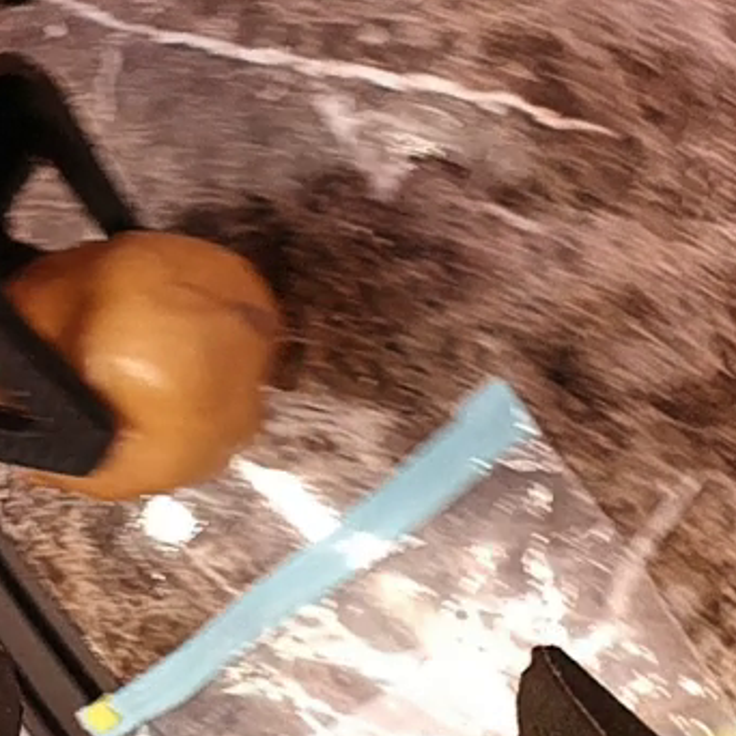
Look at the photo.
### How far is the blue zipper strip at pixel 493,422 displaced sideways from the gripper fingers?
6.0 centimetres right

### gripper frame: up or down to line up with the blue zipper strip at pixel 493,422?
down

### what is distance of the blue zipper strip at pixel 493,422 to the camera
19.0 centimetres

